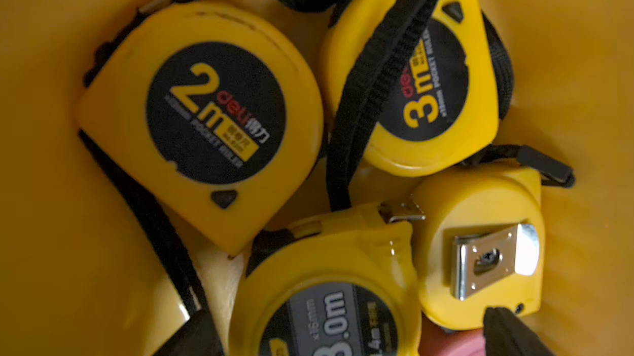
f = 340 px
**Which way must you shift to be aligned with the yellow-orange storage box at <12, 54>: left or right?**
left

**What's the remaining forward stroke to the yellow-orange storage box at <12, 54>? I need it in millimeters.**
Looks like 6 millimeters.

